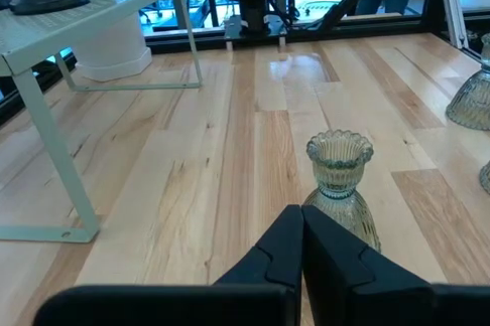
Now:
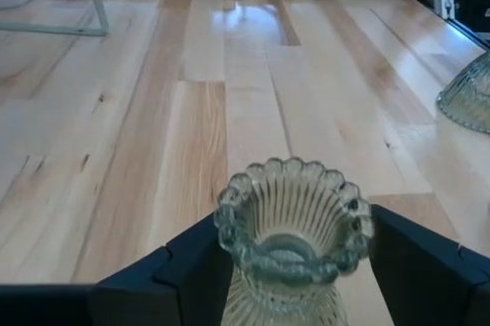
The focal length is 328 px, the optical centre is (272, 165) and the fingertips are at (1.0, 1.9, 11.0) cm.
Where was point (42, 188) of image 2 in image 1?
[186, 176]
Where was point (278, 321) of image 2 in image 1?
[337, 204]
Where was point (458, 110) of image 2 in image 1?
[462, 116]
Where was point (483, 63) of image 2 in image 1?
[476, 81]
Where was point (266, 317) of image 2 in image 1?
[331, 202]
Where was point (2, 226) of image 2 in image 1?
[170, 197]
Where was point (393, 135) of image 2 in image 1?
[410, 136]
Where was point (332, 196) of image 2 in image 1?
[357, 145]
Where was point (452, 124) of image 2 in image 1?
[457, 126]
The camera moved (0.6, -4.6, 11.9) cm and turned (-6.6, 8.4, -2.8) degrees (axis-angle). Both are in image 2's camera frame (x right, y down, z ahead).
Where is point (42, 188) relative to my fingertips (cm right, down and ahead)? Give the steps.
Match in image 1: (186, 176)
Lens distortion: small
Corrected for the turn = (186, 176) rotated by (6.6, -8.4, 2.8) degrees = (132, 132)
Shift in x = 132 − 42 = 90 px
Pixels from centre = 132 − 272 = -140 px
Depth = (focal length × move right − pixels from centre × move ahead) ÷ shift = (328 × 0.6 − (-140) × 11.9) ÷ 90 = (196.8 − (-1666)) ÷ 90 = 1862.8 ÷ 90 = 20.7 cm
Right of the camera ≈ -14.7 cm
Down from the camera ≈ 1.5 cm
From the fingertips = (right, down, depth) − fingertips = (-14.7, 1.5, 20.7) − (1.0, 1.9, 11.0) = (-15.7, -0.4, 9.7) cm
Between the fingers? no
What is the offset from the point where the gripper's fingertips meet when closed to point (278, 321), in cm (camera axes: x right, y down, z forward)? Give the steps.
Match in image 1: (337, 204)
Lens distortion: small
Corrected for the turn = (337, 204) rotated by (6.6, -8.4, 2.8) degrees = (287, 168)
Shift in y = 168 − 321 = -153 px
Pixels from centre = 168 − 165 = 3 px
Depth = (focal length × move down − pixels from centre × move ahead) ÷ shift = (328 × (-4.6) − 3 × 11.9) ÷ (-153) = (-1508.8 − 35.7) ÷ (-153) = -1544.5 ÷ (-153) = 10.1 cm
Right of the camera = (x − centre x) × depth ÷ focal length = (278 − 272) × 10.1 ÷ 328 = 0.2 cm
Down from the camera = (y − centre y) × depth ÷ focal length = (321 − 165) × 10.1 ÷ 328 = 4.8 cm
From the fingertips = (right, down, depth) − fingertips = (0.2, 4.8, 10.1) − (1.0, 1.9, 11.0) = (-0.8, 2.9, -0.9) cm
Between the fingers? no
